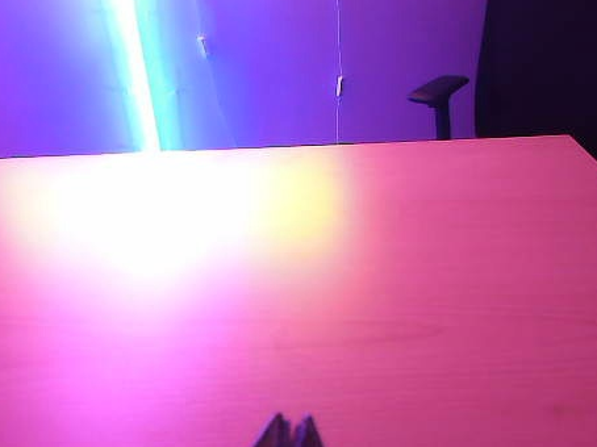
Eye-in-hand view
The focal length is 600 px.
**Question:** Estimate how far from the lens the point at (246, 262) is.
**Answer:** About 48.8 cm.

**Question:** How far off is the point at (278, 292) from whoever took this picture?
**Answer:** About 44.4 cm.

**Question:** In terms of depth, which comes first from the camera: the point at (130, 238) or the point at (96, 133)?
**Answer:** The point at (130, 238).

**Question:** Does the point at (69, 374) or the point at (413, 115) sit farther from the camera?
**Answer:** The point at (413, 115).

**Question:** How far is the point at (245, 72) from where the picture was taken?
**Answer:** About 181.8 cm.

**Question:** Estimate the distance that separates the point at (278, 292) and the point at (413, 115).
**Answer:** About 146.6 cm.

